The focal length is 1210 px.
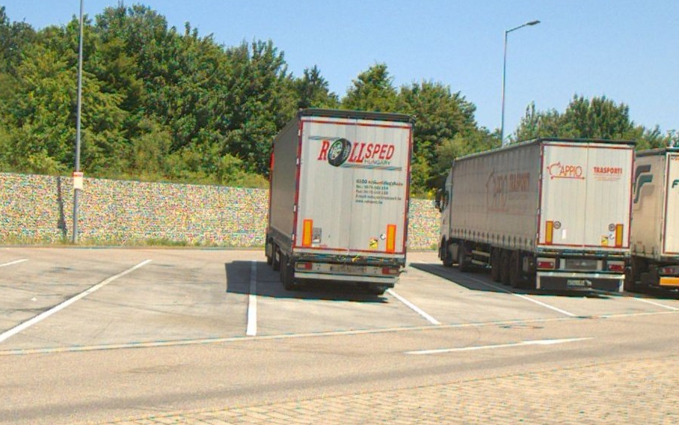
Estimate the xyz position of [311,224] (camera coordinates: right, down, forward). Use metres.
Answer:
(-0.63, 0.25, 26.66)

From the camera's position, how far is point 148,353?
15398mm

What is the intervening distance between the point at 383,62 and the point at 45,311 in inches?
2021

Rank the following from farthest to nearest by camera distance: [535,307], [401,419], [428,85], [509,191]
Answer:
1. [428,85]
2. [509,191]
3. [535,307]
4. [401,419]

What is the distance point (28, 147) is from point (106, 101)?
4.82 metres

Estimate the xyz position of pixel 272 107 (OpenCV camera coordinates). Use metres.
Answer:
(-3.38, -5.06, 61.12)

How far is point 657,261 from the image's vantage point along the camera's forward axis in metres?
35.1

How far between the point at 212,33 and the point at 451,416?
167 feet

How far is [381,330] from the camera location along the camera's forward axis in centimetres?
2045

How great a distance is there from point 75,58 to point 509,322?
1382 inches

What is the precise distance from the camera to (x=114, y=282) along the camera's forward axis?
1125 inches

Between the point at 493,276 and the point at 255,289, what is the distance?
1147 cm

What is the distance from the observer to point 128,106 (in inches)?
2179

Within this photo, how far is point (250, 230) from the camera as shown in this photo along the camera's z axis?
55.7m

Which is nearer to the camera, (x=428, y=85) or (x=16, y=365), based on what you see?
(x=16, y=365)

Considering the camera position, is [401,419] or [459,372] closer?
[401,419]

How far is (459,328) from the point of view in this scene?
21.4 m

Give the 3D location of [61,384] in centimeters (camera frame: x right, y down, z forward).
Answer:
(-275, 162, 1179)

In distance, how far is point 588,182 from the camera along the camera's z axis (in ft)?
107

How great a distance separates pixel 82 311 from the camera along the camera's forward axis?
21.0 metres

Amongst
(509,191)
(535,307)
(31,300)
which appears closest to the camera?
(31,300)

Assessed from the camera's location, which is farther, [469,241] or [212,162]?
[212,162]

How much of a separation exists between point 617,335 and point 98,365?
972cm
